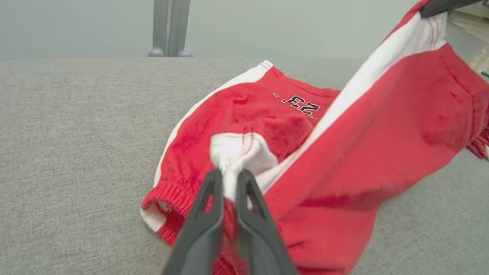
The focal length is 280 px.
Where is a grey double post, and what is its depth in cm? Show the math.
Pixel: (171, 11)
Edges: (153, 10), (188, 12)
Apparent span = sqrt((188 - 153)^2 + (12 - 10)^2) = 35 px
Actual span ≈ 8.0 cm
Depth = focal length * actual span / apparent span = 280 * 8.0 / 35 = 64.0 cm
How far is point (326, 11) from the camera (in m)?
0.785
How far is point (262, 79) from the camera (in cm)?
35.9
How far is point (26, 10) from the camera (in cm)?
52.0
